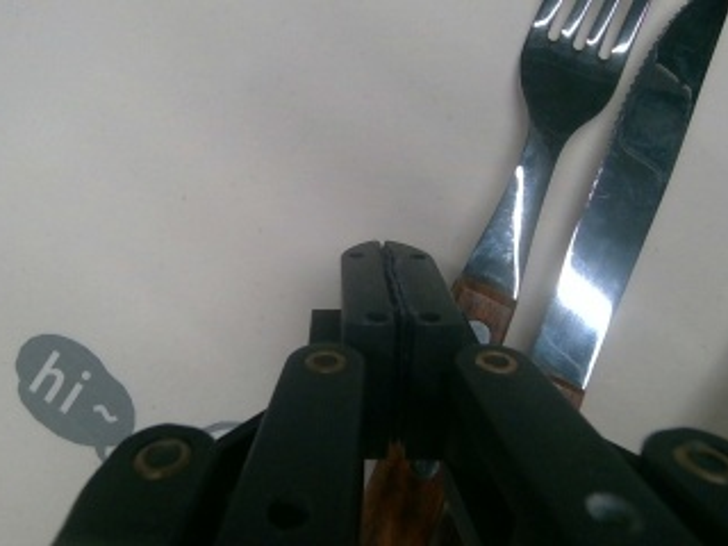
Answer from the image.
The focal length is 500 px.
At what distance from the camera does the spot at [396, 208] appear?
~11.5 cm.

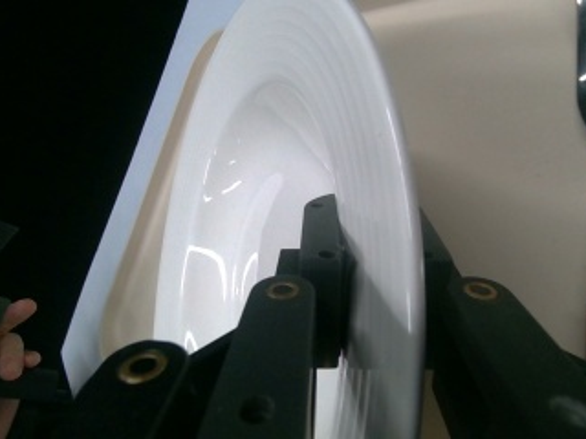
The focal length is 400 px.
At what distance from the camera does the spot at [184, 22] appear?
~43.8 cm.

